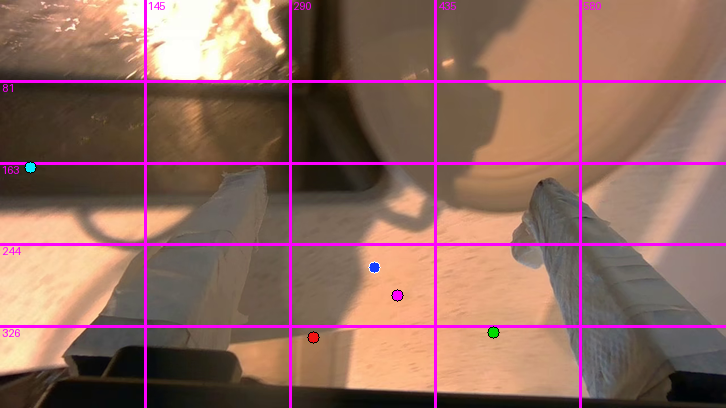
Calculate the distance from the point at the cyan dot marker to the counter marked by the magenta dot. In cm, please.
20.8
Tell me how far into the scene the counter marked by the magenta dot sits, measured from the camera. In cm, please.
24.8
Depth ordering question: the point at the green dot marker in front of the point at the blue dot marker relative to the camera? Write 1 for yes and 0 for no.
0
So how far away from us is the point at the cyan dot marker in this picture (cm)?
16.3
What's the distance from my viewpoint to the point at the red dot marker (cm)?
24.8
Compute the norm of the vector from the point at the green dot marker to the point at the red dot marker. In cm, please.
14.7
